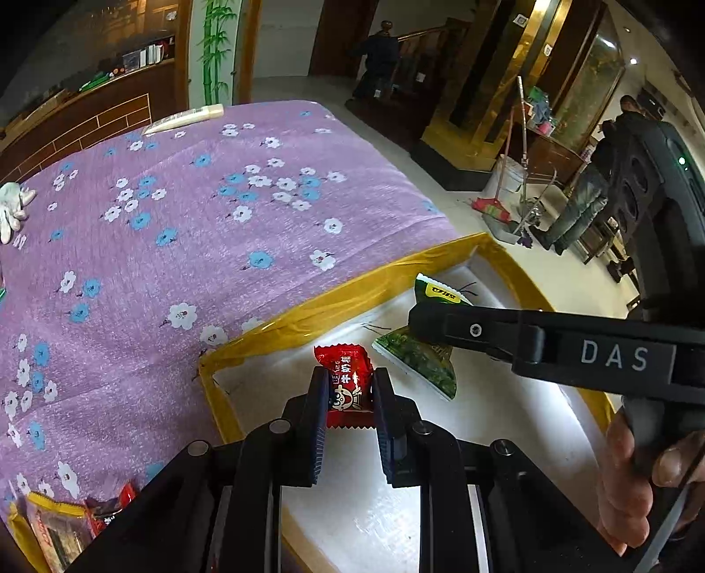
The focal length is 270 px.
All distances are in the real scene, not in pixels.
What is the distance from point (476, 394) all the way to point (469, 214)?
1.888m

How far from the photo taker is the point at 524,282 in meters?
0.190

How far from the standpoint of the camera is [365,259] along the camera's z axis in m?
0.225

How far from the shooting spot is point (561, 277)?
1.657 metres

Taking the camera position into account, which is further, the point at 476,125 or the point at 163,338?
the point at 476,125

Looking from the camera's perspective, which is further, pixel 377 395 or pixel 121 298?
pixel 121 298

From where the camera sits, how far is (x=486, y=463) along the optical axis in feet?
0.201

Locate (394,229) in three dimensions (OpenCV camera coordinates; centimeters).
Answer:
(4.4, -7.1, 24.9)

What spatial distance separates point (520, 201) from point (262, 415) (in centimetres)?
250.3

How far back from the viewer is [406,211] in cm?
27.1

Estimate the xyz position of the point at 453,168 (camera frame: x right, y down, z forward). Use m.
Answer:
(0.778, -0.999, 1.713)

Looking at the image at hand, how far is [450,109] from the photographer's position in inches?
59.04

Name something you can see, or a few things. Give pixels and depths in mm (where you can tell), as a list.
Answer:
- white foam box [353,287]: 156 mm
- white glove [13,207]
- green packet [423,362]: 134 mm
- cream tube [185,118]: 301 mm
- red candy packet [346,370]: 116 mm

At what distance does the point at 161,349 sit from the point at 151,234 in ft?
0.392

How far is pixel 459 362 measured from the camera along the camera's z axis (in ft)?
0.596

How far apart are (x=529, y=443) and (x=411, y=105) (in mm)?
3036

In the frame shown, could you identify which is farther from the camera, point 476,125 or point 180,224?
point 476,125

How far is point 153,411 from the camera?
5.02 inches
